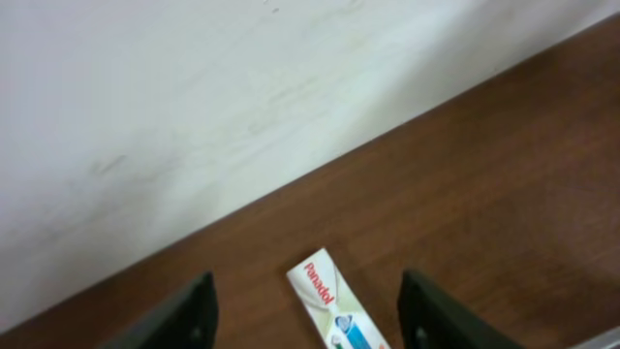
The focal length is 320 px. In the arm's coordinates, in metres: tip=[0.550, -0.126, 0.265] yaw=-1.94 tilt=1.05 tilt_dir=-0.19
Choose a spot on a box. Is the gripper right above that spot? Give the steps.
Box: pixel (343, 321)
Going straight down, the gripper lands at: (390, 347)
Gap right in the image ≈ -0.041 m
Gap up in the image ≈ 0.022 m
Image right, in the arm's axes = (cos(yaw), sin(yaw)) = (cos(-1.94), sin(-1.94)) = (-0.361, -0.933)
Image up, in the arm's axes = (-sin(yaw), cos(yaw)) = (0.933, -0.361)
Move = gap right · image right + gap up · image up = -0.041 · (-0.361, -0.933) + 0.022 · (0.933, -0.361) = (0.035, 0.030) m
New position = tip + move = (0.550, -0.126) + (0.035, 0.030) = (0.585, -0.096) m
Distance to move = √(0.035² + 0.030²) = 0.046 m
Lined up (within 0.02 m)? 0.046 ≥ 0.02, so no
